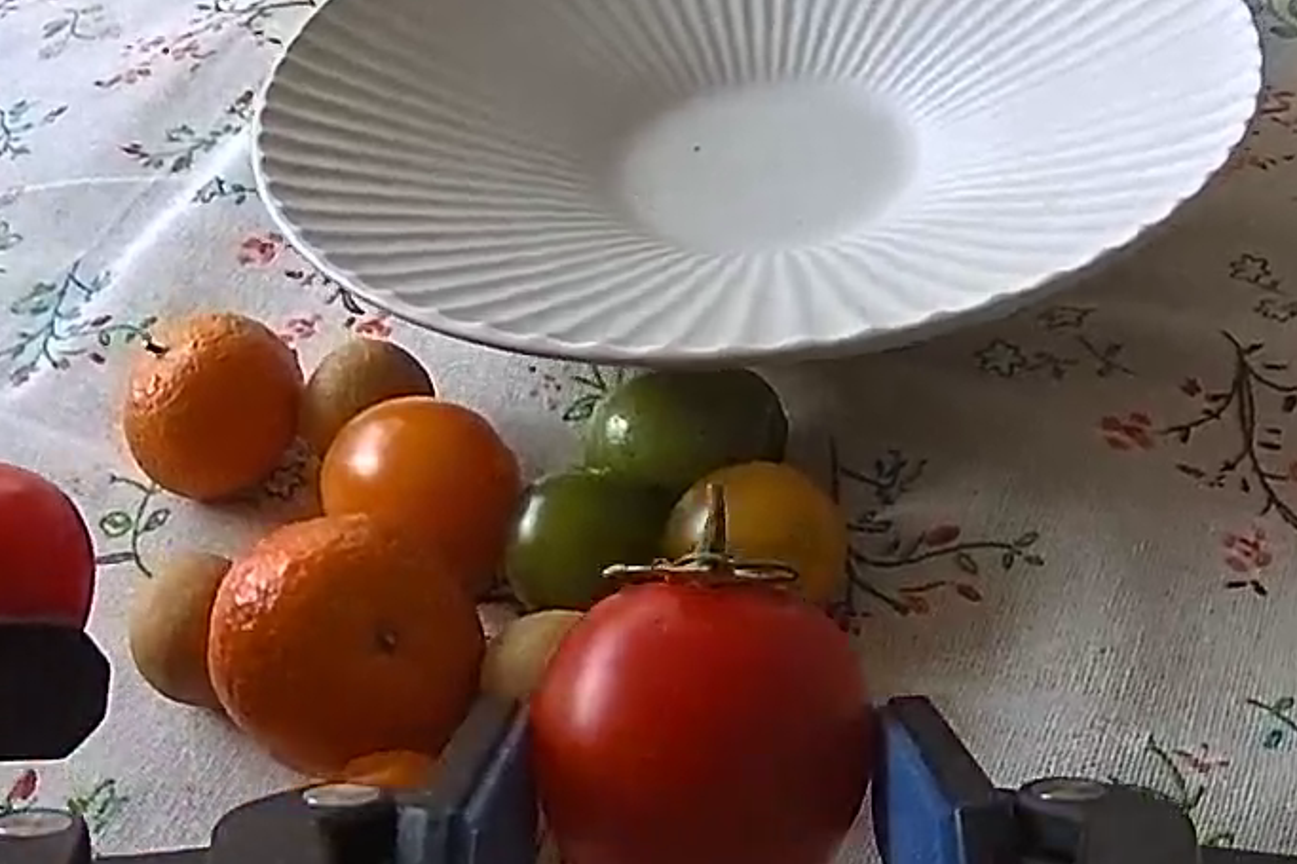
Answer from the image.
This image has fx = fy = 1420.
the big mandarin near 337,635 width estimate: 4.1 cm
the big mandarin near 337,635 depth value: 19.3 cm
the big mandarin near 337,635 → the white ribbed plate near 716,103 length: 18.0 cm
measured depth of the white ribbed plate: 33.0 cm
